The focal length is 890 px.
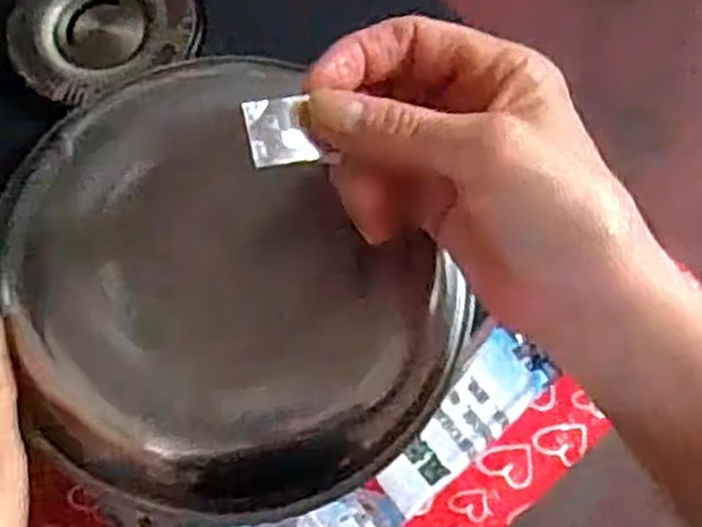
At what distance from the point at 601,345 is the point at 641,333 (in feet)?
0.045

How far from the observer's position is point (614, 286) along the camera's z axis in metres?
0.271

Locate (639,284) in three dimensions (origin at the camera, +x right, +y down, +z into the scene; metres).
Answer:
(0.084, 0.006, 0.269)

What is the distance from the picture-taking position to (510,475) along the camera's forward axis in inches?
22.73

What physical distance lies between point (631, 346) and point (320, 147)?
0.373ft

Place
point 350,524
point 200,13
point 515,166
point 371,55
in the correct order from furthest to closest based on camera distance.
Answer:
1. point 350,524
2. point 200,13
3. point 371,55
4. point 515,166

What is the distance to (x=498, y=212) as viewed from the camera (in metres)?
0.270

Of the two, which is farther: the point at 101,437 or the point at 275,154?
the point at 101,437

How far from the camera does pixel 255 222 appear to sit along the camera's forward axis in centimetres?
32.5

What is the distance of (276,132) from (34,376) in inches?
4.85

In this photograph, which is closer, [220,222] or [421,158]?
[421,158]

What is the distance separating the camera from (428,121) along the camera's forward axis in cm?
26.8

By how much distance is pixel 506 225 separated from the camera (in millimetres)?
271

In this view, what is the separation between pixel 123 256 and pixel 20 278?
0.041 metres

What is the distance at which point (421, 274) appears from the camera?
1.086ft

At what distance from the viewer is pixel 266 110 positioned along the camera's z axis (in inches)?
10.93

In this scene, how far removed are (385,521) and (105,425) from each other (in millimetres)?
282

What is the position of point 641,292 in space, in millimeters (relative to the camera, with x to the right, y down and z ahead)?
(85, 8, 270)

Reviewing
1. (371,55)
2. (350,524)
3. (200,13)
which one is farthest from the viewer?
(350,524)

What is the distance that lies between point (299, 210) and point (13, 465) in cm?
13.1

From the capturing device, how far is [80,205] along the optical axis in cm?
31.7

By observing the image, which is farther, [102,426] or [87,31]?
[87,31]

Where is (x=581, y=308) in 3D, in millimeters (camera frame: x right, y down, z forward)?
(70, 13, 280)
